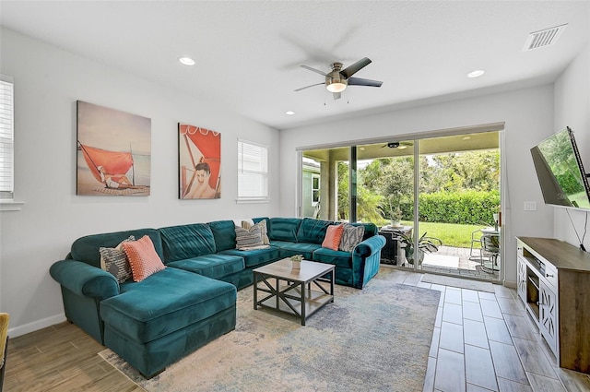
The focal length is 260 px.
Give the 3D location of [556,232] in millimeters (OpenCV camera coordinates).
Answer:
(3418, 482, 3438)

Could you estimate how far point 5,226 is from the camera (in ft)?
7.80

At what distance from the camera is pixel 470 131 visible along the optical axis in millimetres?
4090

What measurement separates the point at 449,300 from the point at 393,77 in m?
2.91

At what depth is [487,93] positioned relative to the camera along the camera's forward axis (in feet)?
12.7

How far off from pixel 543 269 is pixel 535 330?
0.64 m

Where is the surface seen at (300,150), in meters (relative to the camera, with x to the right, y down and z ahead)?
(0.11, -1.01, 5.87)

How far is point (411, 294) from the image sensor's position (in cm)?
348

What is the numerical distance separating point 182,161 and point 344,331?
3138 millimetres

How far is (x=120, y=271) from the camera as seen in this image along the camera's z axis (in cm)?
256

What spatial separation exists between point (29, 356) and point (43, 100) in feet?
7.65

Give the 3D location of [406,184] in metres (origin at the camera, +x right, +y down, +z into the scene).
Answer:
(1.99, -0.20, 4.72)

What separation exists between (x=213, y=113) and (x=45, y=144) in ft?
7.57

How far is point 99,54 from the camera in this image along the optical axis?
2.84 meters

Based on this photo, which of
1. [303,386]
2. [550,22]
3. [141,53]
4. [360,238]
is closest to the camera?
[303,386]

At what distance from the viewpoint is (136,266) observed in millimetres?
2635

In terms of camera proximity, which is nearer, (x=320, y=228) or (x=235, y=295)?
(x=235, y=295)

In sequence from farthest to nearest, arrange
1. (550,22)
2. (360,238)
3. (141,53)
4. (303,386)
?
(360,238) > (141,53) > (550,22) > (303,386)

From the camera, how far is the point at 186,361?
209 centimetres

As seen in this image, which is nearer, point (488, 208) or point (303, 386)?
point (303, 386)

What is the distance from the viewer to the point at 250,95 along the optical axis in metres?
3.98

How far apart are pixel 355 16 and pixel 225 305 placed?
2781 millimetres

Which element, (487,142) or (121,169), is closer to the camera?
(121,169)
